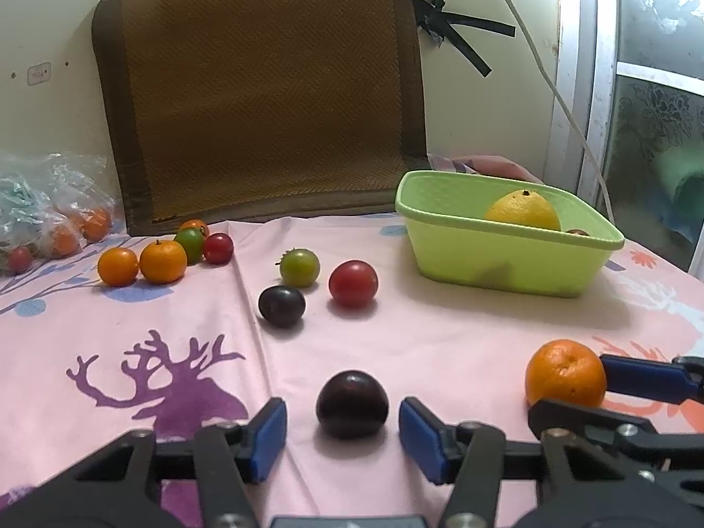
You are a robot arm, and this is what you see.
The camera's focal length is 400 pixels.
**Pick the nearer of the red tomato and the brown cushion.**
Pretty sure it's the red tomato.

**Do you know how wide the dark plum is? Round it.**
Best guess: 1 in.

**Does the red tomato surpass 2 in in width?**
No

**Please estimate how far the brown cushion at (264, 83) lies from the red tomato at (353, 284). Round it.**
Looks like 12 in.

